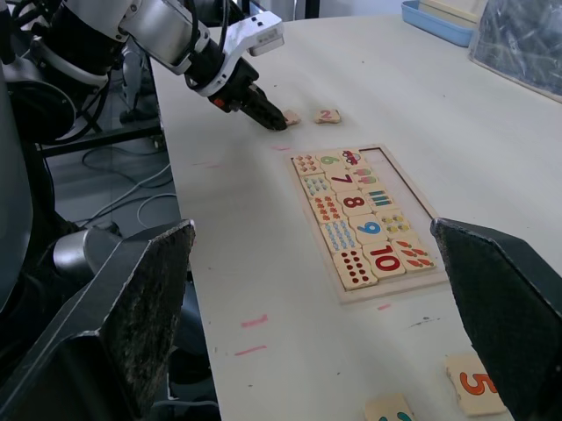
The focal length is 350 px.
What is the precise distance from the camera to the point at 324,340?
246 mm

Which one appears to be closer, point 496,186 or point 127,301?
point 127,301

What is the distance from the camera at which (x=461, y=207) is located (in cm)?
34.6

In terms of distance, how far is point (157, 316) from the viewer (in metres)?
0.074

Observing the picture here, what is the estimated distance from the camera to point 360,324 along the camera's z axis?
255mm

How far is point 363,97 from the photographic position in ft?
1.716

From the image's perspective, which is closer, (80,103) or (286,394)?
(286,394)

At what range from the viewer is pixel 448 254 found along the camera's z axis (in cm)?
9.2

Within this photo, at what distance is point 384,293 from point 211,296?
0.138m

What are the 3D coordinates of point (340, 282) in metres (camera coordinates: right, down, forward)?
(0.049, 0.061, 0.281)

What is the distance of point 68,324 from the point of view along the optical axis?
5.7 centimetres

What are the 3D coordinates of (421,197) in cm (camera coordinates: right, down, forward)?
(14.7, -1.1, 35.6)

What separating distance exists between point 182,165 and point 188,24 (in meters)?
0.148

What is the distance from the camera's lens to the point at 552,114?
0.490m

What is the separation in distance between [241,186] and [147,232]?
0.291m

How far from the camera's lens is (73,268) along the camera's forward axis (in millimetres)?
430

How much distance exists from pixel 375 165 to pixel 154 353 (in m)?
0.359

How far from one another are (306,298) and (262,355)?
0.184 ft

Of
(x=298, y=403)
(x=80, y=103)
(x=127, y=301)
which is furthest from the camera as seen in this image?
(x=80, y=103)

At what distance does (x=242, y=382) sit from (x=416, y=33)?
80.1 cm

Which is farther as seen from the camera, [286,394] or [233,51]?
[233,51]

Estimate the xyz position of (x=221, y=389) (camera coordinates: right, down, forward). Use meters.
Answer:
(-0.038, 0.118, 0.221)

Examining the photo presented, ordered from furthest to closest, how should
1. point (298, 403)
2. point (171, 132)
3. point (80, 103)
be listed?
point (171, 132), point (80, 103), point (298, 403)
